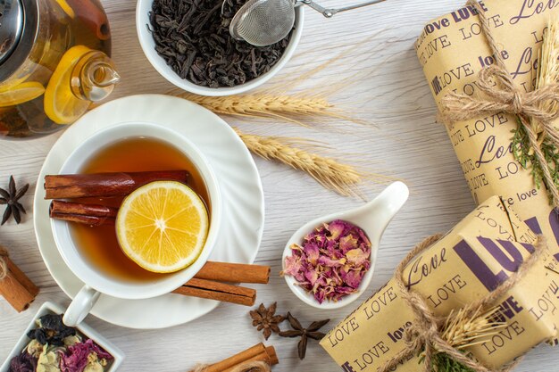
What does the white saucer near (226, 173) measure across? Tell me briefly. I'd say 14.6 centimetres.
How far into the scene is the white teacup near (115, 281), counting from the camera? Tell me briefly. I'd estimate 49.1 centimetres.
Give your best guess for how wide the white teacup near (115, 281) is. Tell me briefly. Looks like 9.8 centimetres.
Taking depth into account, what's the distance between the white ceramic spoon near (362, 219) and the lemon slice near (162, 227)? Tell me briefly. roughly 12.7 centimetres
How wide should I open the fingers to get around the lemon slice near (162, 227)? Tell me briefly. Best guess: 5.6 centimetres.
